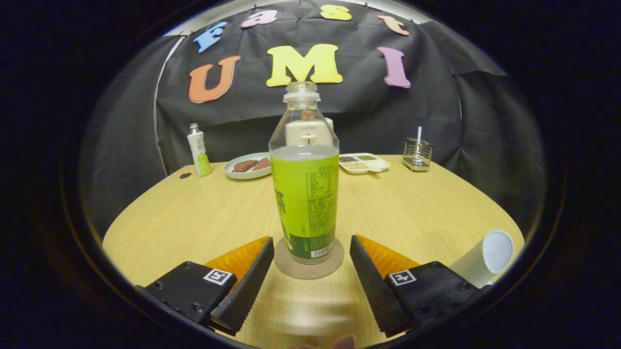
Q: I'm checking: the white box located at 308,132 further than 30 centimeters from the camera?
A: No
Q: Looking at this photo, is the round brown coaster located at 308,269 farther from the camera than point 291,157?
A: Yes
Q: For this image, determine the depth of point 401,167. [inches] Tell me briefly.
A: In camera coordinates, point 401,167 has a depth of 19 inches.
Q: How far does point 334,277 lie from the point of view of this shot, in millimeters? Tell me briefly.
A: Point 334,277 sits 141 millimeters from the camera.
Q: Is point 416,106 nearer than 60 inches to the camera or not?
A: Yes
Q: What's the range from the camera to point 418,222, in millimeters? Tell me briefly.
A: The distance between the lens and point 418,222 is 219 millimeters.
